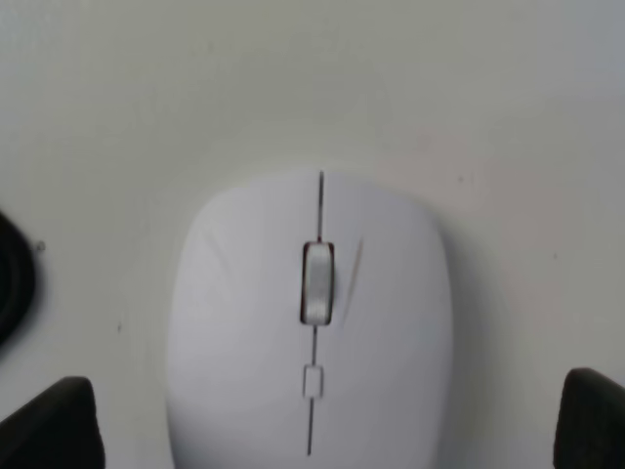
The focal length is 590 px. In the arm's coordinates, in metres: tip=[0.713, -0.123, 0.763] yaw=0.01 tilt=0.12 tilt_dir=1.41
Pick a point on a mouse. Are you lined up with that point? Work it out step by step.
Mouse: pixel (311, 323)
Spot straight below the gripper: (326, 383)
Offset right in the image ≈ -0.003 m
Offset up in the image ≈ 0.013 m
Image right, in the arm's axes = (cos(yaw), sin(yaw)) = (cos(0.01), sin(0.01)) = (1.000, 0.010)
Image up, in the arm's axes = (-sin(yaw), cos(yaw)) = (-0.010, 1.000)
Move = offset right * image right + offset up * image up = -0.003 * (1.000, 0.010) + 0.013 * (-0.010, 1.000) = (-0.003, 0.013) m
New position = tip + move = (0.713, -0.123) + (-0.003, 0.013) = (0.710, -0.110) m
Distance to move = sqrt((-0.003)^2 + 0.013^2) = 0.013 m
Lined up (within 0.02 m)? 0.013 < 0.02, so yes
